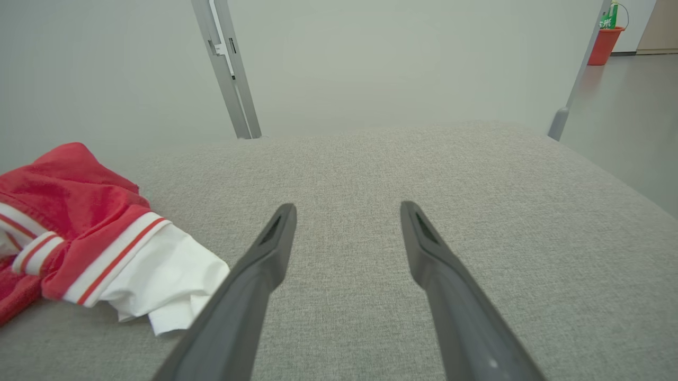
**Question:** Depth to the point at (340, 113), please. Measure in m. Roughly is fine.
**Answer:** 0.78 metres

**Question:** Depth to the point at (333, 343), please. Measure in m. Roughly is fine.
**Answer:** 0.17 metres

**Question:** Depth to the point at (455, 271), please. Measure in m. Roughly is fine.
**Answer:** 0.07 metres

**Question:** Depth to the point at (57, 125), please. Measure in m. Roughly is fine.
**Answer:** 0.73 metres

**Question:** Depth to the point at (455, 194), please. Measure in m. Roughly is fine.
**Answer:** 0.28 metres

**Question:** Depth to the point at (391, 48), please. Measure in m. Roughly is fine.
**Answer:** 0.69 metres

